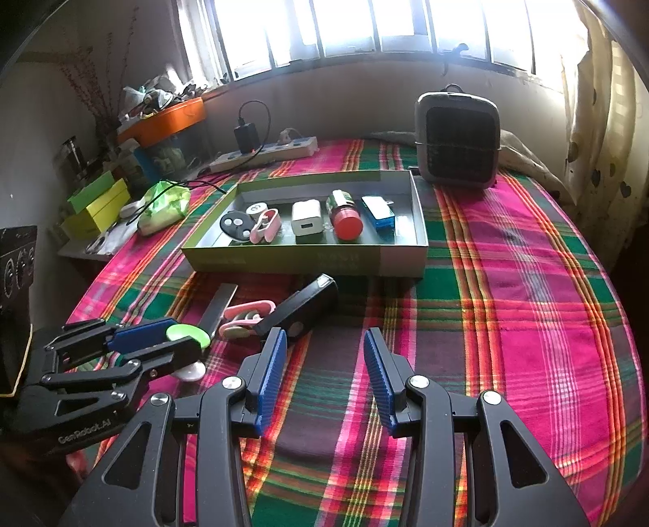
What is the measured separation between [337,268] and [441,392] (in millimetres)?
151

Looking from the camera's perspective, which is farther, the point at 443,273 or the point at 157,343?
the point at 443,273

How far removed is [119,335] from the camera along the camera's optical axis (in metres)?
0.125

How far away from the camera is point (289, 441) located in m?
0.126

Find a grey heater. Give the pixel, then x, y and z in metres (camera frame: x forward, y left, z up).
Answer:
[458, 140], at (0.248, -0.170, 0.166)

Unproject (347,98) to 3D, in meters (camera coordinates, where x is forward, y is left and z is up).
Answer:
(0.502, -0.060, 0.424)

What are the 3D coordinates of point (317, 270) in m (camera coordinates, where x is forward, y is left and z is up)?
(0.217, 0.005, 0.001)

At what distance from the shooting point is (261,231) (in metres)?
0.268

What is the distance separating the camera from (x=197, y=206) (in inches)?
15.65

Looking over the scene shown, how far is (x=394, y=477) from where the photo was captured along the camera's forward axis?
10.0 centimetres

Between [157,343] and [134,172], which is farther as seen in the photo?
[134,172]

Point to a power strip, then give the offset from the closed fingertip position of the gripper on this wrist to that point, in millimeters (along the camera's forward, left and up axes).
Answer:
(264, 154), offset (353, 127, 289)

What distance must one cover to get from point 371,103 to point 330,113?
107 millimetres

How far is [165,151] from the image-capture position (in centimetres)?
53.9

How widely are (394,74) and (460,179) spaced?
1.212 ft

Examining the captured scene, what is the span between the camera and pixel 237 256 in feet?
0.733

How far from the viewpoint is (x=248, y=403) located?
0.072 m

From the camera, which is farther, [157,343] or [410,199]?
[410,199]
